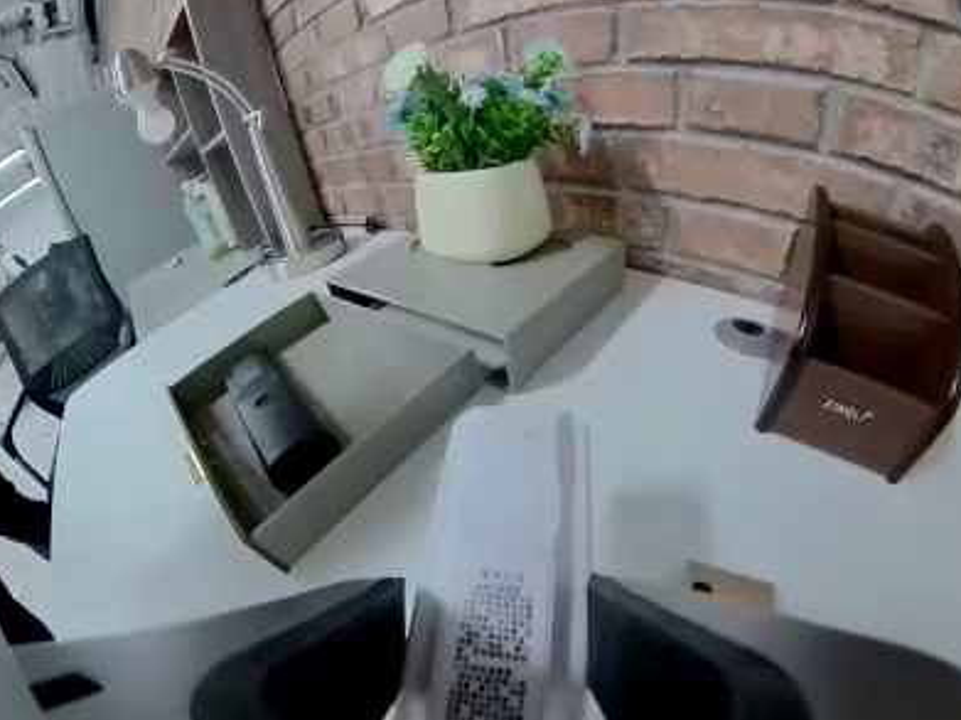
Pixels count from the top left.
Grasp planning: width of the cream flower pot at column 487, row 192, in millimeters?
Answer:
Best guess: 77 millimeters.
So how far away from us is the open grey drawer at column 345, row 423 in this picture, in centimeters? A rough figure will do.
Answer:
It's 26 centimeters away.
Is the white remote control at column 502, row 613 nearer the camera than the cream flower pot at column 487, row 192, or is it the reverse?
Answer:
The white remote control is nearer the lens.
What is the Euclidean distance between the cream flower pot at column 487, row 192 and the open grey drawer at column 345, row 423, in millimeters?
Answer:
roughly 212 millimeters
